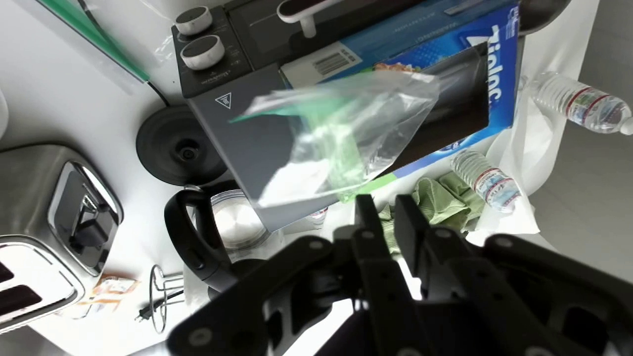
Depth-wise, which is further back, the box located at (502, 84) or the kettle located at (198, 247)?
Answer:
kettle
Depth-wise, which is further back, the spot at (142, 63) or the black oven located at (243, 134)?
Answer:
spot at (142, 63)
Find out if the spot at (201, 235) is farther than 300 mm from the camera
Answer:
Yes.
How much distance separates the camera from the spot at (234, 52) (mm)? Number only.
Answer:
369
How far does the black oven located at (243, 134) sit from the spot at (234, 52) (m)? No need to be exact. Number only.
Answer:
0.08
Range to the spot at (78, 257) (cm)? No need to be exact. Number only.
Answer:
45
